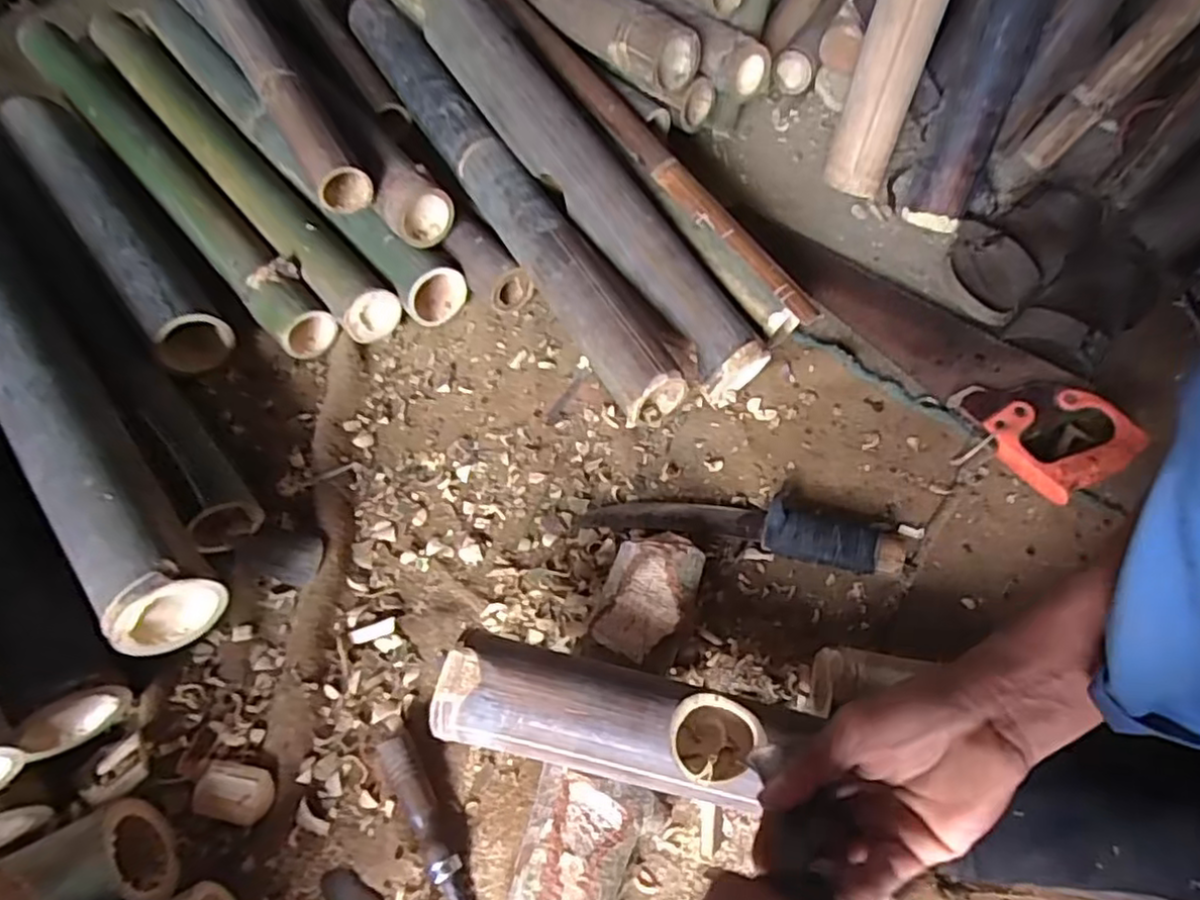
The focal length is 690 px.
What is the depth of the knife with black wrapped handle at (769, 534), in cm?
63.8
